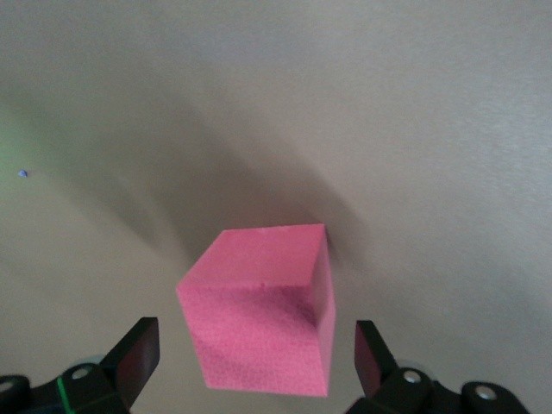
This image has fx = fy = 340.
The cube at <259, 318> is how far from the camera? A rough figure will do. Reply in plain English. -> Roughly 14 cm.
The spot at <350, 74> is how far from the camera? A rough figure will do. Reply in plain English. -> Roughly 15 cm.
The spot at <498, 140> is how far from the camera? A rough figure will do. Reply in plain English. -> Roughly 15 cm.
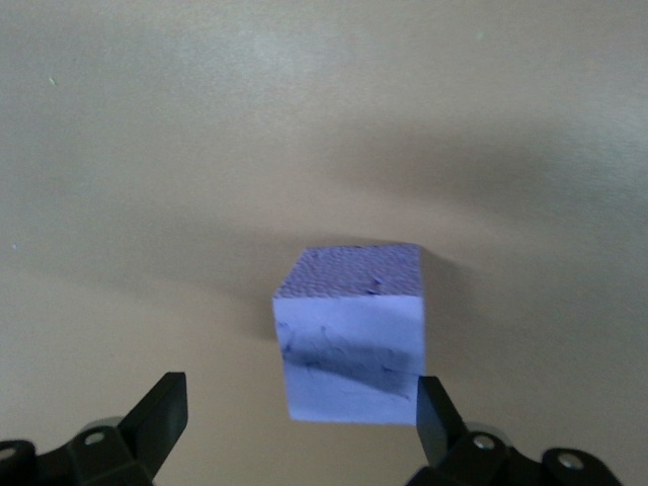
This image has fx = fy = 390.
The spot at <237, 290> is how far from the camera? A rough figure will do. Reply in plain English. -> Roughly 23 cm.
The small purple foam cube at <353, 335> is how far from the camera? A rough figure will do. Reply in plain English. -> Roughly 16 cm.
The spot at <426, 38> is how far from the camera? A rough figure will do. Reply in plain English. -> Roughly 17 cm.
